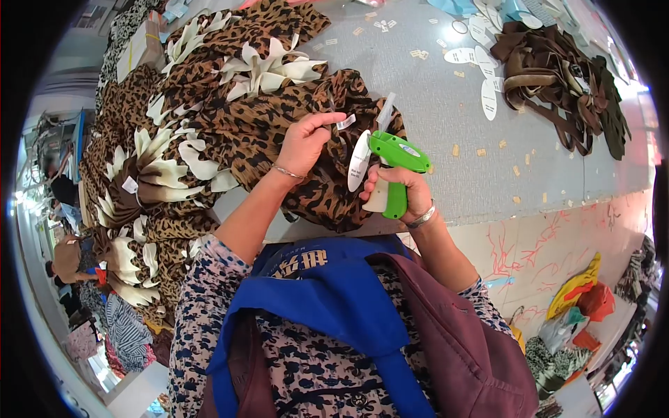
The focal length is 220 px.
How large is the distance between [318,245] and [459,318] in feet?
0.795

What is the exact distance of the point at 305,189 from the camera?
14.07 inches

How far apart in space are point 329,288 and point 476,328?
16.2 cm

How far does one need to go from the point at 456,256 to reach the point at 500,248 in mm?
1188

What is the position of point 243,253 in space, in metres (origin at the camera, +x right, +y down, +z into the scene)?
(-0.137, 0.057, 0.275)

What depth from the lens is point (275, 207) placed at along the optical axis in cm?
29.9

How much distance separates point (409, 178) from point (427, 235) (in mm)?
104

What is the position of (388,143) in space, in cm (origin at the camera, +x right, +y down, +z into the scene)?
(6.9, -10.4, 30.4)

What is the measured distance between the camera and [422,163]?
30.8 centimetres

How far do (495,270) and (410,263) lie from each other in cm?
138.3

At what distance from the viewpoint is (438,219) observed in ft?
1.062

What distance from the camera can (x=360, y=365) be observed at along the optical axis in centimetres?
15.1

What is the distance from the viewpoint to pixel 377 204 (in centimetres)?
32.2

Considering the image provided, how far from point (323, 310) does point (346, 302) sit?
28 millimetres

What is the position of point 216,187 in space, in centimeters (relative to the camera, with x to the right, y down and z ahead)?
(-27.0, -5.4, 40.6)

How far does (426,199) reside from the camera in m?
0.315

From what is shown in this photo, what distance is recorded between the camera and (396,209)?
1.045 feet

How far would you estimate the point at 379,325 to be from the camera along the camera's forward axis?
17.1 centimetres
